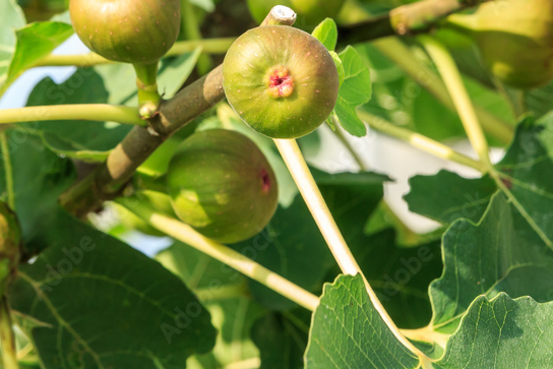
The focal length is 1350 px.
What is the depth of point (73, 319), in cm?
55.1
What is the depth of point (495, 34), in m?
0.54
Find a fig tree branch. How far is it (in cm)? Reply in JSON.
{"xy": [150, 136], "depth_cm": 47.3}
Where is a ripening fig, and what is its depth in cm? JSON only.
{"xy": [281, 80], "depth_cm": 40.1}
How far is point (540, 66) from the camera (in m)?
0.54
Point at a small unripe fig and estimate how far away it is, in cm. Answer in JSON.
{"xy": [222, 185], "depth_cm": 48.4}
